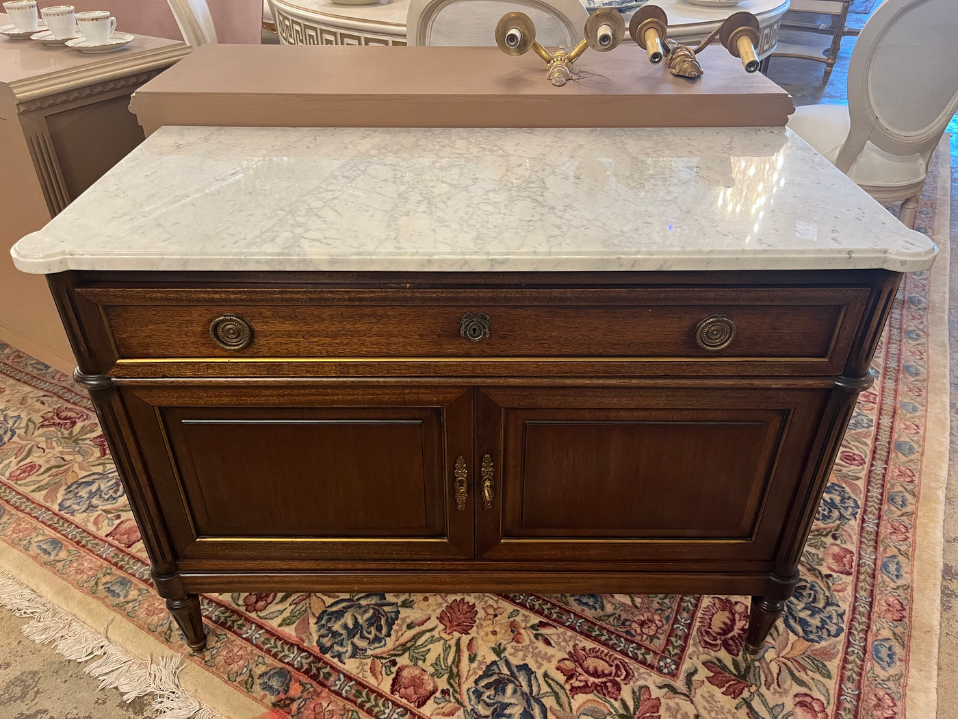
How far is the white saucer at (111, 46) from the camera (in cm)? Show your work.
Edges: (67, 46), (135, 38)
Real span ≈ 15.7 cm
Span in the image = √((135 - 67)² + (46 - 38)²) = 68 px
Focal length ≈ 670 px
Distance from the camera = focal length × real span / span in the image = 670 × 15.7 / 68 = 154.7 cm
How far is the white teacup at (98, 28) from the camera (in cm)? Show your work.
Edges: (76, 21), (115, 21)
Real span ≈ 8.9 cm
Span in the image = 115 - 76 = 39 px
Distance from the camera = focal length × real span / span in the image = 670 × 8.9 / 39 = 152.9 cm
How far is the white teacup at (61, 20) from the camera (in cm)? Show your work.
Edges: (42, 17), (75, 17)
Real span ≈ 7.6 cm
Span in the image = 75 - 42 = 33 px
Distance from the camera = focal length × real span / span in the image = 670 × 7.6 / 33 = 154.3 cm
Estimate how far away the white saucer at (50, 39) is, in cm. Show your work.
Edges: (30, 38), (78, 37)
Real span ≈ 11.1 cm
Span in the image = √((78 - 30)² + (38 - 37)²) = 48 px
Distance from the camera = focal length × real span / span in the image = 670 × 11.1 / 48 = 154.9 cm
